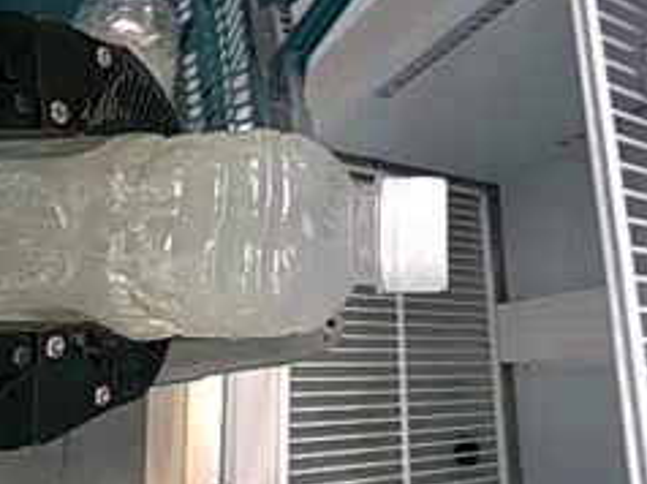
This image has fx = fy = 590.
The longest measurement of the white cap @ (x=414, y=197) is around 3.0 cm.
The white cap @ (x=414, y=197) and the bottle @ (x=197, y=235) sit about 5.5 cm from each other.
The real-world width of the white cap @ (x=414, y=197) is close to 1.7 cm.
